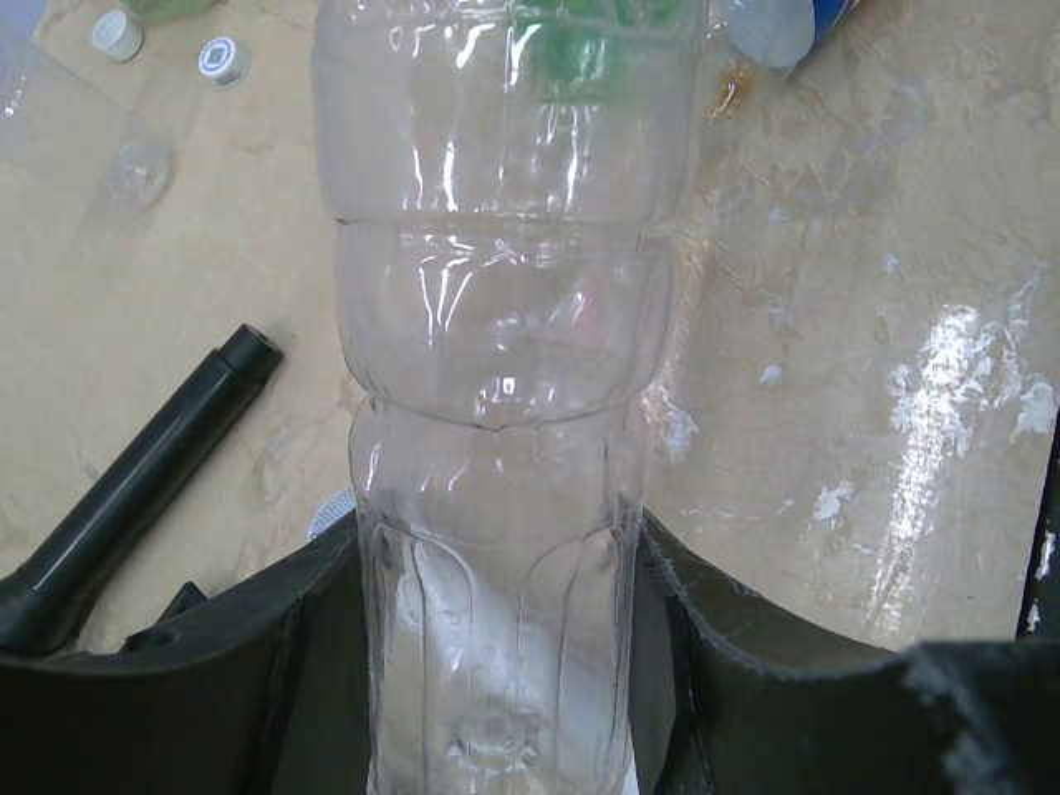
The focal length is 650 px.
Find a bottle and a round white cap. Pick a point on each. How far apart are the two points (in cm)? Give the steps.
Bottle: at (75, 139), depth ≈ 37.5 cm
Round white cap: at (222, 58), depth ≈ 41.3 cm
Difference in the image plane ≈ 9.6 cm
Depth difference = 41.3 - 37.5 = 3.8 cm
Distance = √(difference in the image plane² + depth difference²) = √(9.6² + 3.8²) = 10.3 cm
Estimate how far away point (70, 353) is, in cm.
41.0
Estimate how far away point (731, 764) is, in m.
0.06
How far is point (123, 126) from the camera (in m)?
0.40
